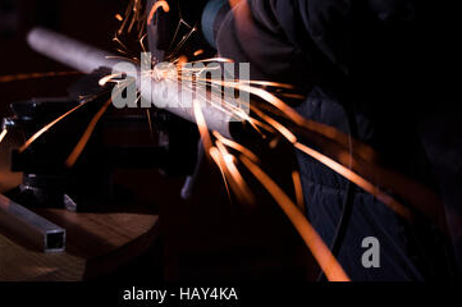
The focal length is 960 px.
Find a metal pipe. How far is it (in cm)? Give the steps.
Pixel: (106, 59)
Edge pixels: (30, 33), (229, 125)
Size in the image = sqrt((229 - 30)^2 + (125 - 33)^2) = 219 px
True size: about 38.0 cm
Distance from the camera = focal length * true size / size in the image = 960 * 38.0 / 219 = 166.6 cm
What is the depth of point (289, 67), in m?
1.282
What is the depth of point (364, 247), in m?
1.379
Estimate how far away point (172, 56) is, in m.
1.499
